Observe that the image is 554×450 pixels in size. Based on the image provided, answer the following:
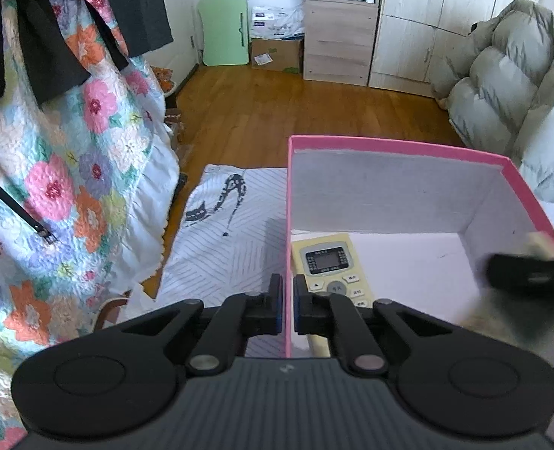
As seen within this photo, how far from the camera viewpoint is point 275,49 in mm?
1721

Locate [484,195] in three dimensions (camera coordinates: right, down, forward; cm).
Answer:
(20.1, -2.7, 21.9)

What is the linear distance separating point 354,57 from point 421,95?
563 millimetres

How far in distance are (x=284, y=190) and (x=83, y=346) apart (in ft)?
0.884

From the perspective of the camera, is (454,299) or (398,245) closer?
(454,299)

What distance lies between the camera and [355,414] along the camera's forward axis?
0.045 meters

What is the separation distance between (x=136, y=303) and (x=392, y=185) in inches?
36.86

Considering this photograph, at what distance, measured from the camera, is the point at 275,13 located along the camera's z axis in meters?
1.506

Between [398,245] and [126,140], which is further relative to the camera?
[126,140]

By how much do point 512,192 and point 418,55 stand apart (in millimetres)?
1808

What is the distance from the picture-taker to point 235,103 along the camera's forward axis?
161.9 cm

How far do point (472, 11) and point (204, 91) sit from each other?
1903mm

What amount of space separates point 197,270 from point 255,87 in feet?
5.805

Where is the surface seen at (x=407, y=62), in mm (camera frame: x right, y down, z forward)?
(864, -1078, 1499)

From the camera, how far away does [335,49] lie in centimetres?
156.1

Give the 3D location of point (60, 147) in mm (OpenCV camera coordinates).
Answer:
(-553, -189, 540)

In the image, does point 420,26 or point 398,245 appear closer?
point 398,245

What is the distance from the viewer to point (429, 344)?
0.062 meters

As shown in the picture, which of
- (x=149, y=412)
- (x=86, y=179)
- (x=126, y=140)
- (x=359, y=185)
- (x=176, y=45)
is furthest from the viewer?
(x=176, y=45)

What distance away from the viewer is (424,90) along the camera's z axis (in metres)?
1.634

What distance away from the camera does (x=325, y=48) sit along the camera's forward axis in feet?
5.137

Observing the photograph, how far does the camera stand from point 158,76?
1292mm

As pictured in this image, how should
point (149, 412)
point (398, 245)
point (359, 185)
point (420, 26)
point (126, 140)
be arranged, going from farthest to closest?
1. point (420, 26)
2. point (126, 140)
3. point (398, 245)
4. point (359, 185)
5. point (149, 412)
